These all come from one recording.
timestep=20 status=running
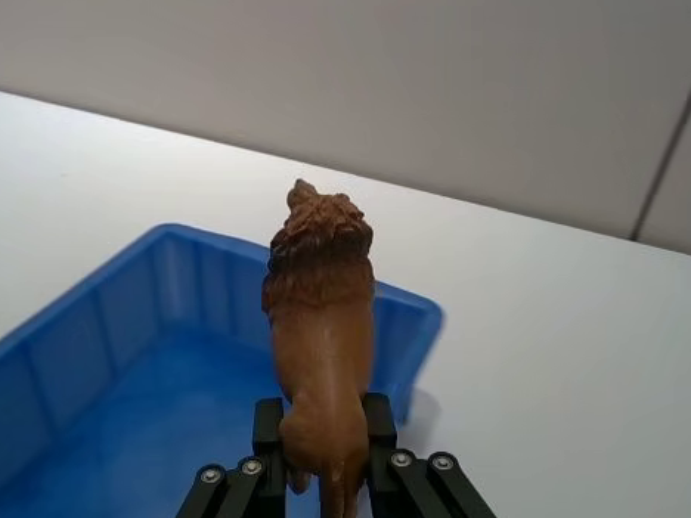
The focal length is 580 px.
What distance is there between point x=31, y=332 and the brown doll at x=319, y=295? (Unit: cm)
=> The distance separating point x=31, y=332 and the brown doll at x=319, y=295 is roughly 17.5 centimetres.
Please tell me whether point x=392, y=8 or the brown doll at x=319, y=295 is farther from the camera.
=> As for point x=392, y=8 and the brown doll at x=319, y=295, the farther away is point x=392, y=8.
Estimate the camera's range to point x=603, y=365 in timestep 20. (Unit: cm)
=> The camera is separated from point x=603, y=365 in timestep 20 by 38.3 centimetres.
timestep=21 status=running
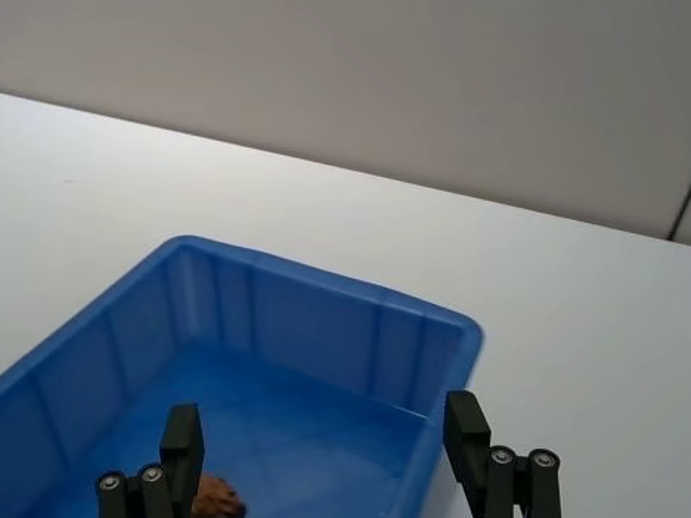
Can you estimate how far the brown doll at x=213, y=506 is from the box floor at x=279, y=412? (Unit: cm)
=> A straight line from the box floor at x=279, y=412 to the brown doll at x=213, y=506 would be 12.3 centimetres long.
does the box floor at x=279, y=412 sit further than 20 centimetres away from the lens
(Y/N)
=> Y
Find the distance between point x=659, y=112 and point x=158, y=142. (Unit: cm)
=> As the crow flies, point x=659, y=112 to point x=158, y=142 is 44.8 centimetres.
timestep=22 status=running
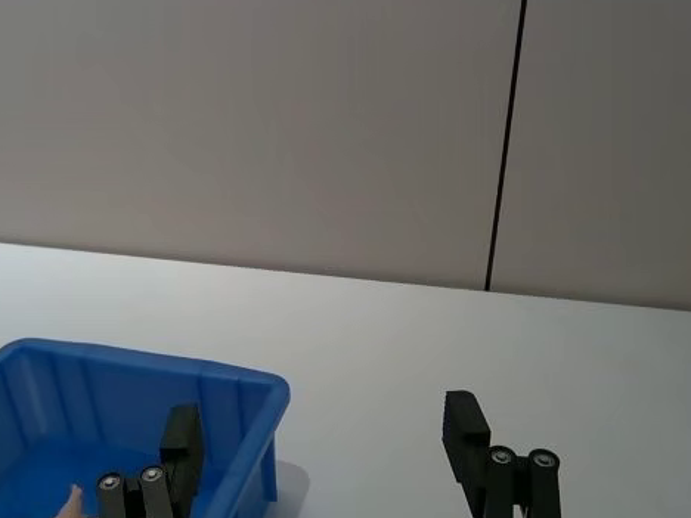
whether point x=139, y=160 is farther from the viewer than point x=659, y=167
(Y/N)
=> Y
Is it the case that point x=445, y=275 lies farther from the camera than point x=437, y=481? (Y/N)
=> Y
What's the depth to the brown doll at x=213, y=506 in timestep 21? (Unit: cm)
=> The brown doll at x=213, y=506 in timestep 21 lies at roughly 19.4 centimetres from the camera.
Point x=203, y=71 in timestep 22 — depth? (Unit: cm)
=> Looking through the camera, point x=203, y=71 in timestep 22 is about 52.0 centimetres away.
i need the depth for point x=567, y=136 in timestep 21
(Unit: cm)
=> The z-distance from the camera to point x=567, y=136 in timestep 21 is 48.4 centimetres.
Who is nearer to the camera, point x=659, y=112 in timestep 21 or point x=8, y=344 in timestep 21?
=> Of point x=659, y=112 in timestep 21 and point x=8, y=344 in timestep 21, the shallower in depth is point x=8, y=344 in timestep 21.
